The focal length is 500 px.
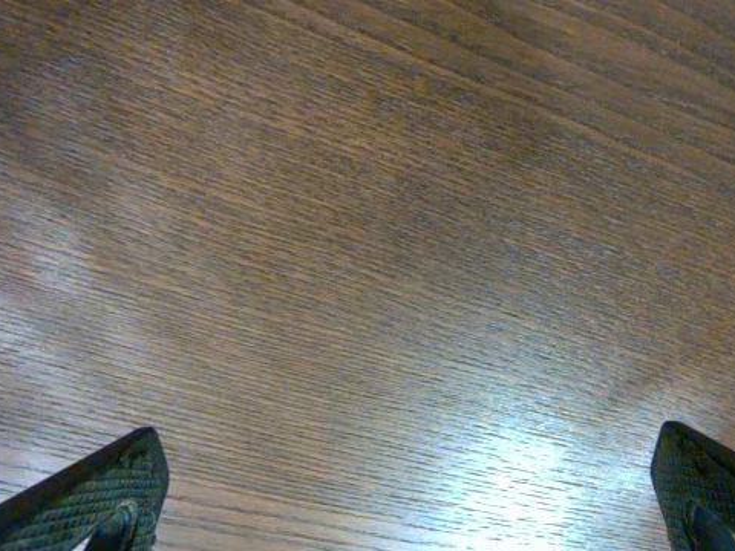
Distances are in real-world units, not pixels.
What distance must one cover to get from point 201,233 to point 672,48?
5.04 inches

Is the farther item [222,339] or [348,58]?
[222,339]

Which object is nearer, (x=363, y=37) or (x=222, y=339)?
(x=363, y=37)

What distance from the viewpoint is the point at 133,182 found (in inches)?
5.23

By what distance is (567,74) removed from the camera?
0.385ft

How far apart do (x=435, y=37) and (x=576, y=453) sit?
0.431 feet

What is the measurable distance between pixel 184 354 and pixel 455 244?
0.08 m

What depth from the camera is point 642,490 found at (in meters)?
0.16

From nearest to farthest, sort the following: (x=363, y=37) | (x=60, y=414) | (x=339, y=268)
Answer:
(x=363, y=37) → (x=339, y=268) → (x=60, y=414)

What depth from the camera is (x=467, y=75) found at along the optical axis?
0.12m

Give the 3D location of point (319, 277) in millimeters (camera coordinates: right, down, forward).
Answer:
(-13, 1, 139)

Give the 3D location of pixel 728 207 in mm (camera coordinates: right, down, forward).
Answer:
(98, -19, 126)

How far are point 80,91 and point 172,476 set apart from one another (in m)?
0.12

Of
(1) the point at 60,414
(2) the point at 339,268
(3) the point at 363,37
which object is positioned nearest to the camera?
(3) the point at 363,37

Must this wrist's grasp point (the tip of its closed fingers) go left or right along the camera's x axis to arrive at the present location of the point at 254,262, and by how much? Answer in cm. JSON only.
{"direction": "left", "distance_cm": 3.8}

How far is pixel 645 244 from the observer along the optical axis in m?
0.13

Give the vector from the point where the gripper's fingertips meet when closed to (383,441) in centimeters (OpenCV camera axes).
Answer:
(-0.3, 1.8, 6.2)

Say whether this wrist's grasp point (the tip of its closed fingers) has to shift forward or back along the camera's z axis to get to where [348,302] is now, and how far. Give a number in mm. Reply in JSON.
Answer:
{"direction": "forward", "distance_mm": 46}

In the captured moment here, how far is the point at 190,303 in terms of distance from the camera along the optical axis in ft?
0.47

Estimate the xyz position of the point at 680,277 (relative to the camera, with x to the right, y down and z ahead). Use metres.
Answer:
(0.089, 0.001, 0.133)

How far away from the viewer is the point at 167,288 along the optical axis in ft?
0.47

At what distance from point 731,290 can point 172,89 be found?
160 mm

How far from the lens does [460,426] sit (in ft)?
0.50

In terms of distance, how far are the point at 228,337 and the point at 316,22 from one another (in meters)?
0.09

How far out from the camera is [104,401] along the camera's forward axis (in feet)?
0.51

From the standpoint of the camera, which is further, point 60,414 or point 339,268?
point 60,414

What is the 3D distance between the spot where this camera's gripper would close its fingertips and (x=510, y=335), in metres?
0.06
